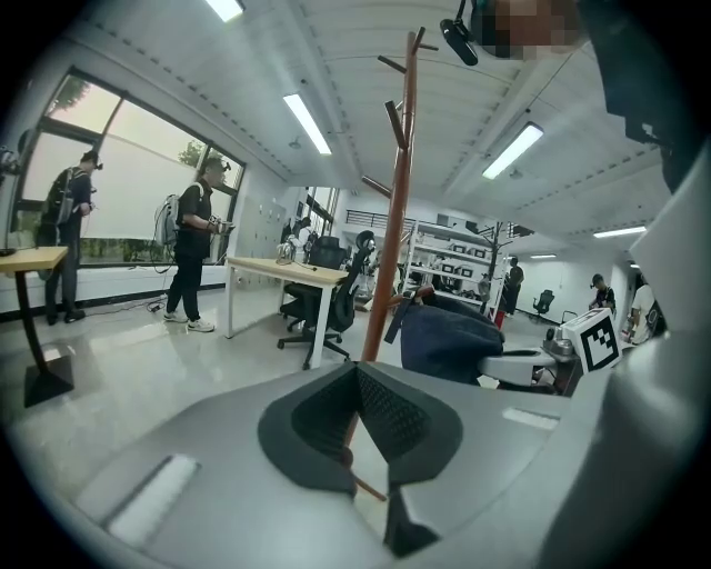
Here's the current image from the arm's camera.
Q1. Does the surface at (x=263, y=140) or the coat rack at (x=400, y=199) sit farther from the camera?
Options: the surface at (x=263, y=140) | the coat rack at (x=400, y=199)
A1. the surface at (x=263, y=140)

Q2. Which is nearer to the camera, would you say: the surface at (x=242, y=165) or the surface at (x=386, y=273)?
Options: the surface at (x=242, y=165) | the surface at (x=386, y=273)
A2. the surface at (x=386, y=273)

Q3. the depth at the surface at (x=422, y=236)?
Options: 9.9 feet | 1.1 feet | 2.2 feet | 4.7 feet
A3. 9.9 feet

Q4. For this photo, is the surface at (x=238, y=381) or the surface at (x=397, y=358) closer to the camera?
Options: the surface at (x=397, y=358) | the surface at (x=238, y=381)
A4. the surface at (x=238, y=381)

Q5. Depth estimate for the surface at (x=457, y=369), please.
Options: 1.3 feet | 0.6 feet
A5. 0.6 feet

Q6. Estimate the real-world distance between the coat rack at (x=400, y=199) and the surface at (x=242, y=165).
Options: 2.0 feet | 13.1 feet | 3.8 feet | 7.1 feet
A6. 13.1 feet

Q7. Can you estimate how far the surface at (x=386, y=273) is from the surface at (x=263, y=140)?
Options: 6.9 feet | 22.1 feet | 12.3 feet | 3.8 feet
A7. 12.3 feet

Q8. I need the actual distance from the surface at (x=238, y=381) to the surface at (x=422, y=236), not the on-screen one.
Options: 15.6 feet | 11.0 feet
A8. 11.0 feet

